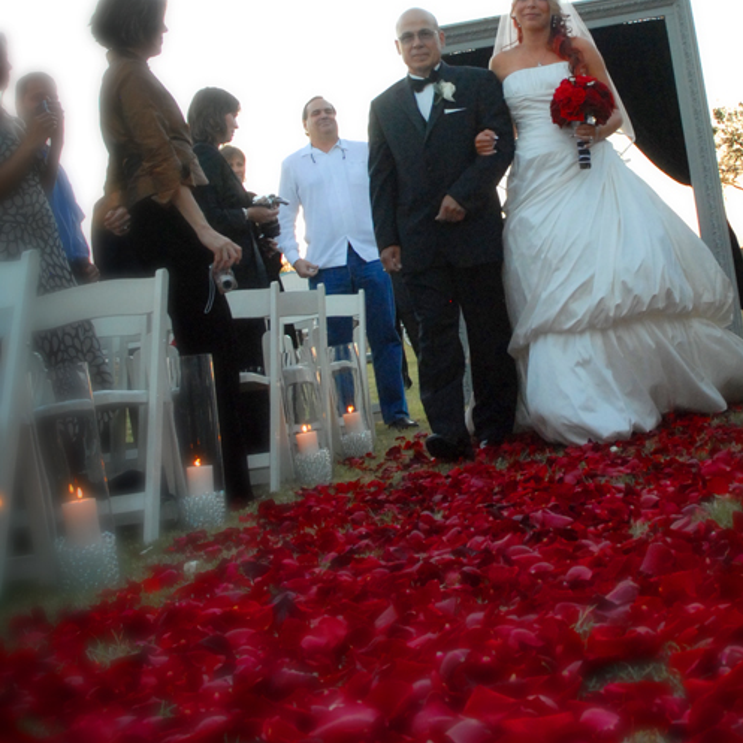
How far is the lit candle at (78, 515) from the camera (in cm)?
330.7
